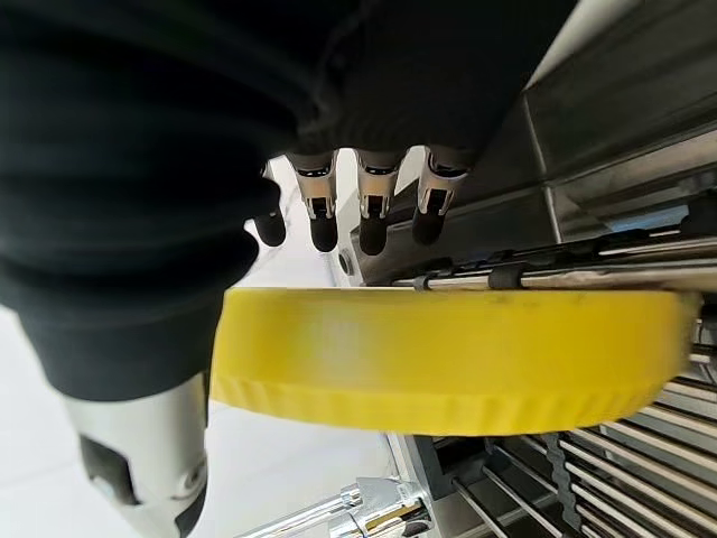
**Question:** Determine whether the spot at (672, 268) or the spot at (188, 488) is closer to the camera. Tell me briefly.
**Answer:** The spot at (188, 488) is closer.

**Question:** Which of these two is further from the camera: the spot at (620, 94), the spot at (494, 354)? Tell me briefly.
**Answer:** Looks like the spot at (620, 94).

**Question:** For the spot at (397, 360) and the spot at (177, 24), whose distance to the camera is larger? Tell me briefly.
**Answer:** The spot at (397, 360), by depth.

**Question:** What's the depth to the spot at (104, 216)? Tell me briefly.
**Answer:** About 0.043 m.

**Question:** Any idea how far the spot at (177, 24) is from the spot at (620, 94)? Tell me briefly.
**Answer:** Estimated: 0.155 m.

